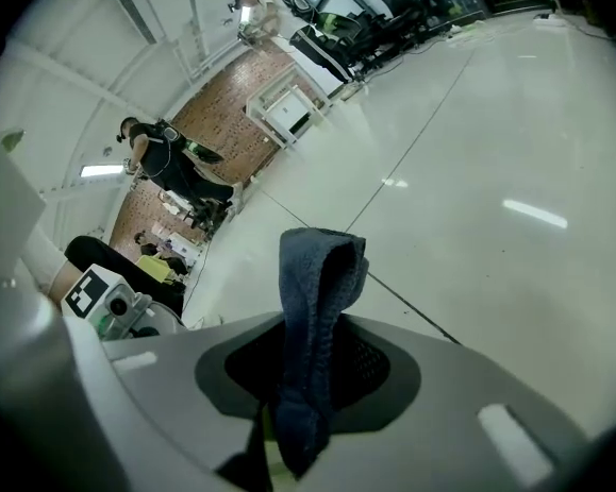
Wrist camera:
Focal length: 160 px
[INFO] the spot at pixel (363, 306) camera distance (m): 0.160
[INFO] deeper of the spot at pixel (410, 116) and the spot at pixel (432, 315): spot at pixel (410, 116)
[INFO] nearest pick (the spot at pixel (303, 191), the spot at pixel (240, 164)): spot at pixel (303, 191)
